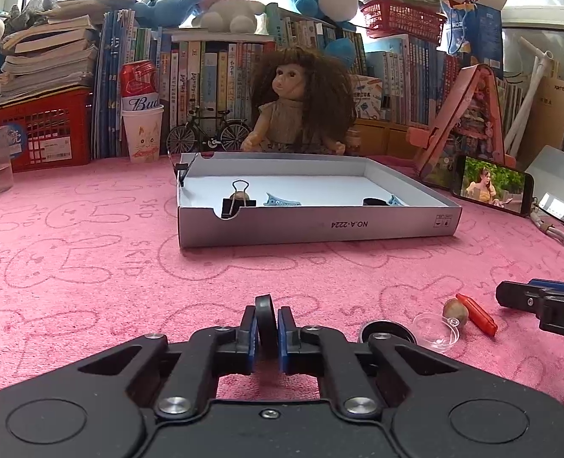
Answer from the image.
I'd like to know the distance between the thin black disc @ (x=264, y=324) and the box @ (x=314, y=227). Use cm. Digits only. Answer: 15.1
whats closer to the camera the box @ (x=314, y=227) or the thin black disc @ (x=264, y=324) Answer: thin black disc
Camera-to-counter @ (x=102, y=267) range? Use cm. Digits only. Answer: 20.9
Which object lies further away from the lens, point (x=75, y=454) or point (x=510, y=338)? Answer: point (x=510, y=338)
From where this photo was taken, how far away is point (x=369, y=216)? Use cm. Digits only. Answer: 27.9
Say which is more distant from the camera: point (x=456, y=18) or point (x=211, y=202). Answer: point (x=456, y=18)
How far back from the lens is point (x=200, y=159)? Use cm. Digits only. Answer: 43.3
